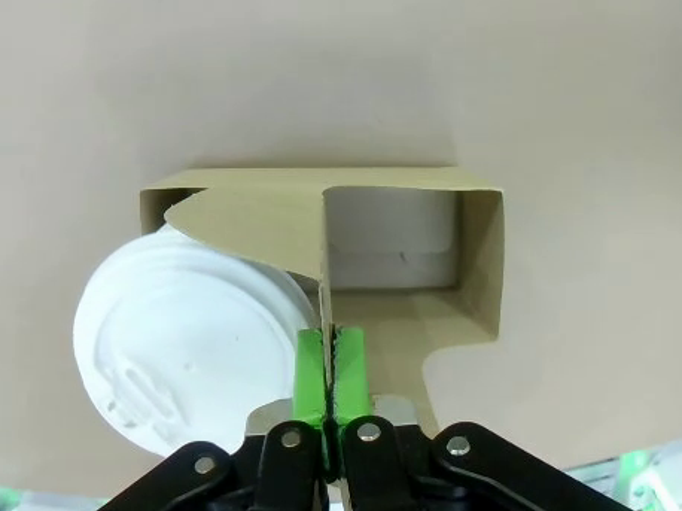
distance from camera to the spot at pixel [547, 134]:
34.0 cm
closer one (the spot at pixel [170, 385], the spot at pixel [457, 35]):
the spot at pixel [170, 385]
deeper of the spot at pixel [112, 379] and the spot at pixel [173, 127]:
the spot at pixel [173, 127]
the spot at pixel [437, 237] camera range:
35.7 cm
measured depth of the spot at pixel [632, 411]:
42.1 cm
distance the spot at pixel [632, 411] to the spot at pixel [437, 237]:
25.6 cm
